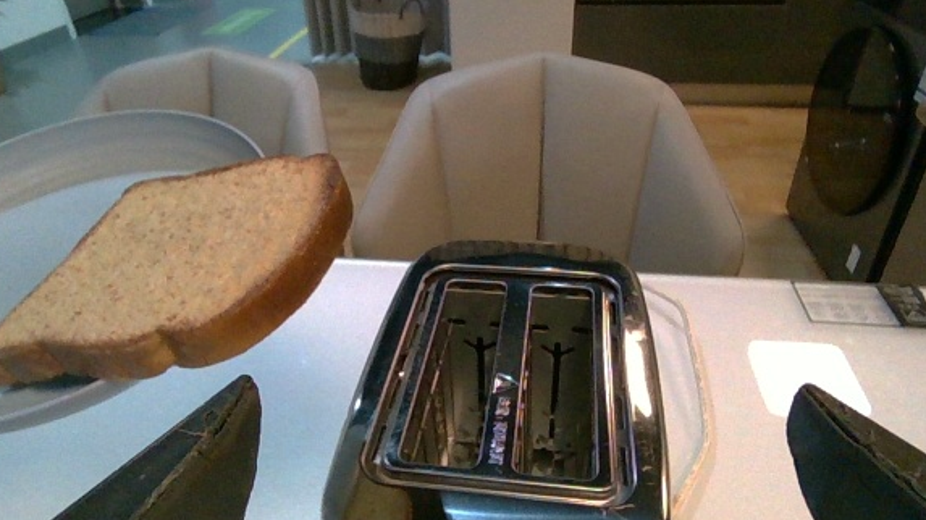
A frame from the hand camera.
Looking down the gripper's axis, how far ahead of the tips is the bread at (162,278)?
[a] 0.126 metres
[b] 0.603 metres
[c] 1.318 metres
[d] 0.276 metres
a
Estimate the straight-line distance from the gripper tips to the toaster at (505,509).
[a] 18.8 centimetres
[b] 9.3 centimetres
a
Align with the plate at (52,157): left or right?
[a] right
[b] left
b
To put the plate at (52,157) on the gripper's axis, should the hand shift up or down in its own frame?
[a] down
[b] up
a
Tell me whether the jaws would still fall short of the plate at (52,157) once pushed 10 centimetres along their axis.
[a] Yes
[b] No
a
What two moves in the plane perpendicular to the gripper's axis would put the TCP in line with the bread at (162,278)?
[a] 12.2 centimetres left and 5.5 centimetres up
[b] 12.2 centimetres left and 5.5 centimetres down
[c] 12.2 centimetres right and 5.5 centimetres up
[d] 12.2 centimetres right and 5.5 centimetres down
b
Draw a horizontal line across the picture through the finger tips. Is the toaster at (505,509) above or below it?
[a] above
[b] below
b
